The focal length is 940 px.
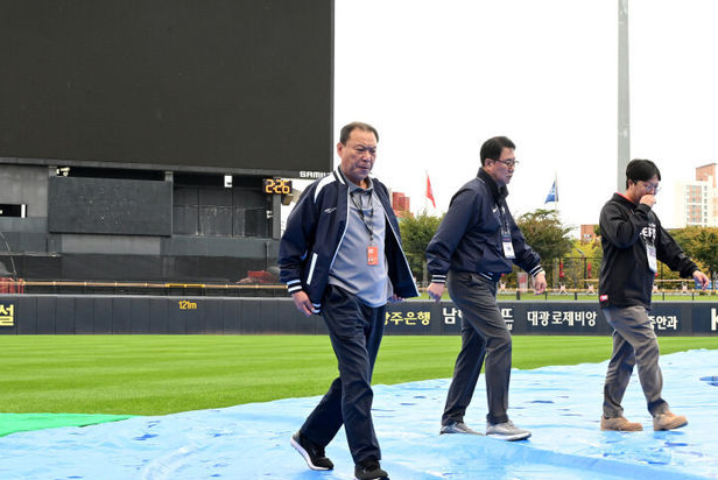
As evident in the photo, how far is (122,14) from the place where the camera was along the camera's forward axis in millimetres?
45522

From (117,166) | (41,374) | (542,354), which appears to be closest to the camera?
(41,374)

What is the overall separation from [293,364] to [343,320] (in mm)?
10074

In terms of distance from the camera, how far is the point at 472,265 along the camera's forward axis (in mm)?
6221

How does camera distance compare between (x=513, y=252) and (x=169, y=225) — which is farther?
(x=169, y=225)

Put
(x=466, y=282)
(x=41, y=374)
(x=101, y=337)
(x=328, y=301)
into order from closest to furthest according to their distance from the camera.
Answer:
(x=328, y=301), (x=466, y=282), (x=41, y=374), (x=101, y=337)

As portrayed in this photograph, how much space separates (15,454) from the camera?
19.7ft

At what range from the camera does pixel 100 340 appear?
23166mm

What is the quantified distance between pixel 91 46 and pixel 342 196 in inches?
1674

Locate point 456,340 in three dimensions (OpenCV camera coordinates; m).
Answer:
(2.49, 2.58, 23.92)

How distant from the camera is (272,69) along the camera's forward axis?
1809 inches

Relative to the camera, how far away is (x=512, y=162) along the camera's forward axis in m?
6.33

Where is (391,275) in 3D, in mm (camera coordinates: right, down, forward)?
(193, 212, 5613)

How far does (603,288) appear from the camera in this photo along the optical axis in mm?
6553

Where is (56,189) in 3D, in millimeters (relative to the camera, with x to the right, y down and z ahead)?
(-15031, -2521, 48338)

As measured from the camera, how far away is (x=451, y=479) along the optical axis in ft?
16.6

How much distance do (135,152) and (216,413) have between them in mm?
39760

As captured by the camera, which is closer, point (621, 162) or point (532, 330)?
point (621, 162)

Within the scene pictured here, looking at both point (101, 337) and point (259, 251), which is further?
point (259, 251)

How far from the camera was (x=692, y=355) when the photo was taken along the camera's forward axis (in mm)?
14241

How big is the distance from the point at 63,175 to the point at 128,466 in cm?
4668

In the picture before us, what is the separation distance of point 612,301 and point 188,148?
41657 millimetres

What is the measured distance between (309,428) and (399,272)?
3.40ft
